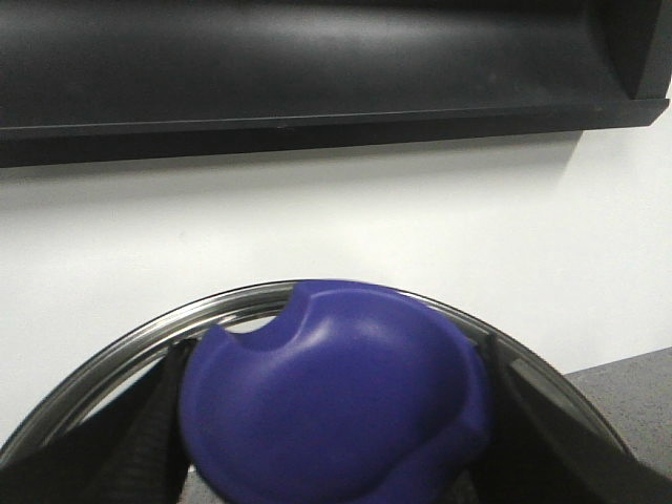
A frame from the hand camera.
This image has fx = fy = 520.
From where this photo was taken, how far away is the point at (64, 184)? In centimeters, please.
34.8 centimeters
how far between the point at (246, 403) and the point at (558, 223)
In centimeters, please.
47.3 centimeters
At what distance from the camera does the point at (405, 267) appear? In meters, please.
0.474 meters
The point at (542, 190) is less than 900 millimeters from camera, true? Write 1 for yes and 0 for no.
1
